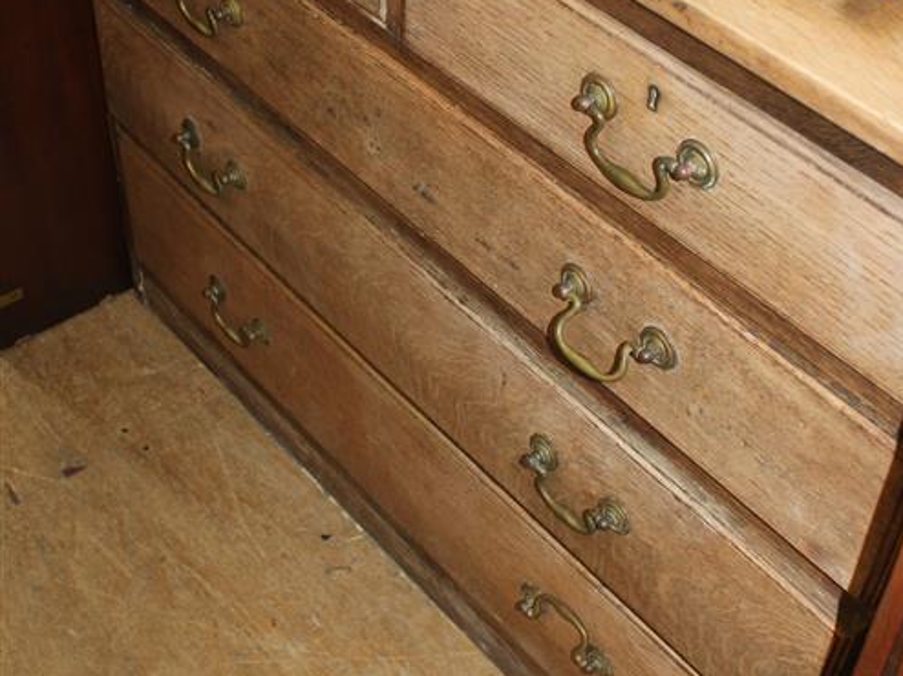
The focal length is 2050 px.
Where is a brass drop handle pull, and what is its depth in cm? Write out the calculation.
Location: (664, 165)
Endpoints: (573, 103), (708, 190)
Size in pixels = √((708 − 573)² + (190 − 103)²) = 161 px
True size ≈ 11.0 cm
Distance = focal length × true size / size in pixels = 2050 × 11.0 / 161 = 140.1 cm
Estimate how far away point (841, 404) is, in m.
1.38
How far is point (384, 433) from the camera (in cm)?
188.6
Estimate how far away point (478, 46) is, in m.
1.51
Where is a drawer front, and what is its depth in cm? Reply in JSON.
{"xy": [527, 236], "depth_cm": 156.0}
